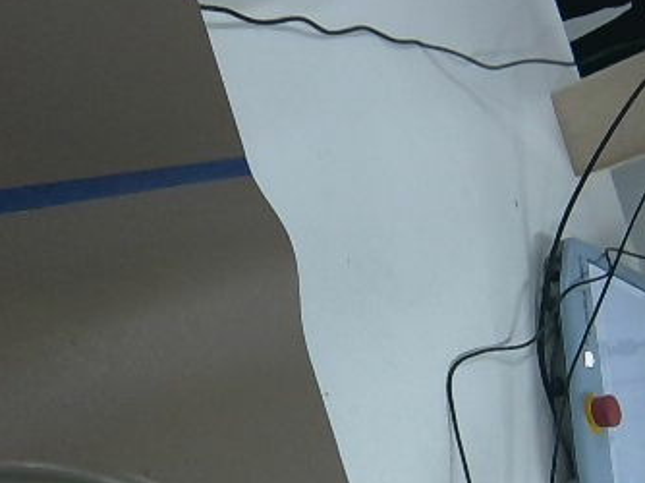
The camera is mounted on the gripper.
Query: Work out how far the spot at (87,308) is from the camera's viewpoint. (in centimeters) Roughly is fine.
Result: 36cm
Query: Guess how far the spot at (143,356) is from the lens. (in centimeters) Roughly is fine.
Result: 38cm
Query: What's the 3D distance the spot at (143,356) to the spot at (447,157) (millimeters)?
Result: 490mm
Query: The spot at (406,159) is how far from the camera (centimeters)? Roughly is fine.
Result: 77cm
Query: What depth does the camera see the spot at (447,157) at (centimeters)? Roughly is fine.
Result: 82cm
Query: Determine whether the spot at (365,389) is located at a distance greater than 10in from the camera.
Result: yes
